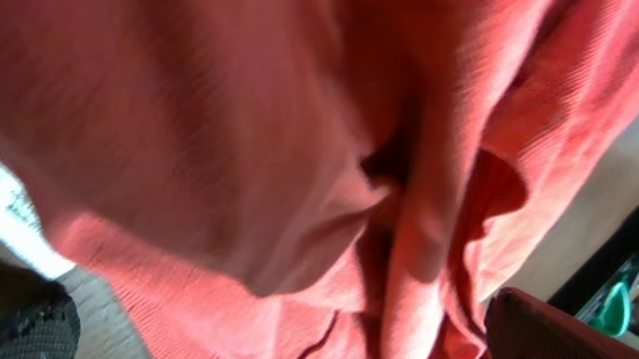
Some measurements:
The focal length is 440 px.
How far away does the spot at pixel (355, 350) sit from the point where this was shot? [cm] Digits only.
12.2
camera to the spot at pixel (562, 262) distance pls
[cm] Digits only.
35.8
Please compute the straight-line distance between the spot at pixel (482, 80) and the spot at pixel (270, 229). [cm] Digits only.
4.6
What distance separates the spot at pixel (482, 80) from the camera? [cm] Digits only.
8.0
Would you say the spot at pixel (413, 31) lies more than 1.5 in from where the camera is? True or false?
True.
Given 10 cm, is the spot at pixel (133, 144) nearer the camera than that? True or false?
True.
